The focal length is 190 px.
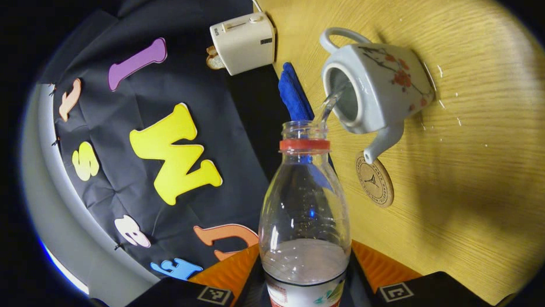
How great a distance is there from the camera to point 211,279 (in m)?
0.081

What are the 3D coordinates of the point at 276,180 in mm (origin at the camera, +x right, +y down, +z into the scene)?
(2, 18, 107)

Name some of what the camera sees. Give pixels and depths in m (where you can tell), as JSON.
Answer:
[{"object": "teapot", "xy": [375, 88]}, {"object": "light wooden table", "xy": [460, 197]}, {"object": "water bottle", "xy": [305, 226]}, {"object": "white boxy toaster", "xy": [242, 43], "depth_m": 0.367}]

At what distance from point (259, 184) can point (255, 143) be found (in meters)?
0.162

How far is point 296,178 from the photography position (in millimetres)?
99

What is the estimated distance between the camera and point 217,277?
8.3 centimetres

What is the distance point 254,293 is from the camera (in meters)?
0.079

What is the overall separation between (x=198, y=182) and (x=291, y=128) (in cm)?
63.1

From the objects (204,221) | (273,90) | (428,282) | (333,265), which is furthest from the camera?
(204,221)

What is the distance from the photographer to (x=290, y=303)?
82mm

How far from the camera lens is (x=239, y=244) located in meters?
0.690

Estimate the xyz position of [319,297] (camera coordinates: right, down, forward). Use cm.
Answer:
(2.3, 9.9, 7.8)

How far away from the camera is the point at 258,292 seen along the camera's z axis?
0.086m

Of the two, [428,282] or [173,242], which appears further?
[173,242]

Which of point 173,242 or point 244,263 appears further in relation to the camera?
point 173,242

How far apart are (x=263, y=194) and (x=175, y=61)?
0.666m

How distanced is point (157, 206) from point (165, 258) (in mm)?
398

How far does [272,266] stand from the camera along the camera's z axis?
0.091 m
